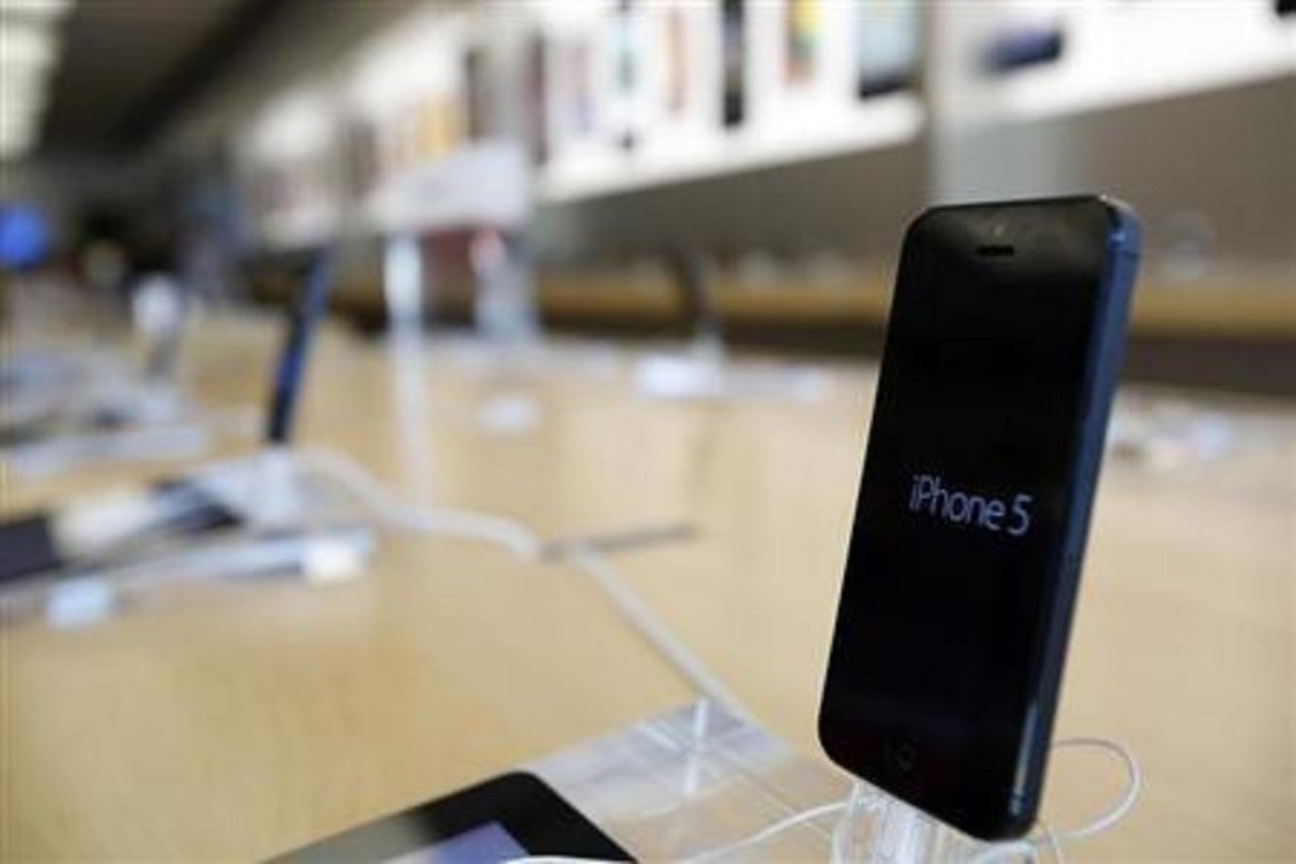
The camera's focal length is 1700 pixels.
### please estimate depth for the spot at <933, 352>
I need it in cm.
approximately 35.1 centimetres

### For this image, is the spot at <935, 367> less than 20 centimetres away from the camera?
nope

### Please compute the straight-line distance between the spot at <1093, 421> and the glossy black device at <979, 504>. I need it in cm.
approximately 2.8 centimetres

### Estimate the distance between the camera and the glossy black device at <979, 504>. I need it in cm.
approximately 33.8 centimetres

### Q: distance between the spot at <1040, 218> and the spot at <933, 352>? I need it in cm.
approximately 3.5 centimetres

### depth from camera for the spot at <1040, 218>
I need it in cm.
approximately 33.8 centimetres

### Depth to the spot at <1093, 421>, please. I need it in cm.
approximately 32.8 centimetres

